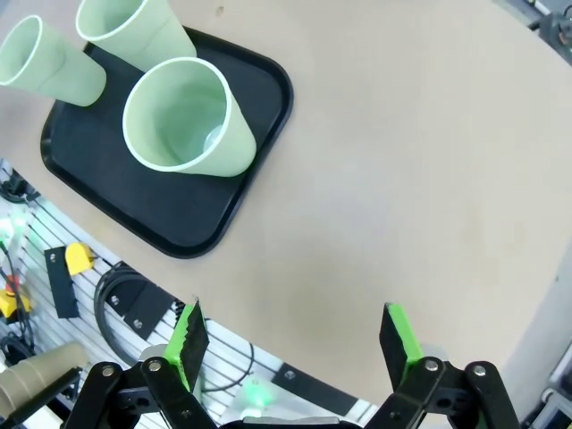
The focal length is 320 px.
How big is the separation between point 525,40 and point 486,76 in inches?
4.76

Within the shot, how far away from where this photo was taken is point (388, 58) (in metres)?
0.35

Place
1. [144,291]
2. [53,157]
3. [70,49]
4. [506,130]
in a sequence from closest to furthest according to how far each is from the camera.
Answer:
1. [70,49]
2. [506,130]
3. [53,157]
4. [144,291]

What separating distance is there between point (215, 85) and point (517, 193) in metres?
0.38

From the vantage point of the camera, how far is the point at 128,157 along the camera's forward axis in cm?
37.9

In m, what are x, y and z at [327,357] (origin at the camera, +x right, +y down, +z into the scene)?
(0.048, 0.164, 0.380)

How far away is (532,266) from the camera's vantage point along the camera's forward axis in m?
0.35

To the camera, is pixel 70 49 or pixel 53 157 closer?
pixel 70 49

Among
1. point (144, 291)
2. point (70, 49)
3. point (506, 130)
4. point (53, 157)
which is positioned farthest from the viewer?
point (144, 291)

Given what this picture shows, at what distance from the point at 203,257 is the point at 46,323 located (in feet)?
1.70

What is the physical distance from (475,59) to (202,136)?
374mm

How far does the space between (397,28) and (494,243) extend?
306mm

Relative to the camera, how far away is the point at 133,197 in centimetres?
38.1

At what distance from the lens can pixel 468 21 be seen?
13.48 inches

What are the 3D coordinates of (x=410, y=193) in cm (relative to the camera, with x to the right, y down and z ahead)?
(14.3, -3.8, 36.3)

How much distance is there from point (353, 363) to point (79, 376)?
0.51 m

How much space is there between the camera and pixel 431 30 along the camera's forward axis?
1.143 feet

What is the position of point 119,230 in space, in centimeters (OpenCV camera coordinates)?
(-22.4, 0.6, 38.9)

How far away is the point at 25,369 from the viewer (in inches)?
15.32

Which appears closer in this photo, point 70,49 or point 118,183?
point 70,49

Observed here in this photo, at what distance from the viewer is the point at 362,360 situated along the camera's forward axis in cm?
37.7

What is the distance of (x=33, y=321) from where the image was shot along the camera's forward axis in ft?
1.88

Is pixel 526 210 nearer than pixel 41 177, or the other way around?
pixel 526 210
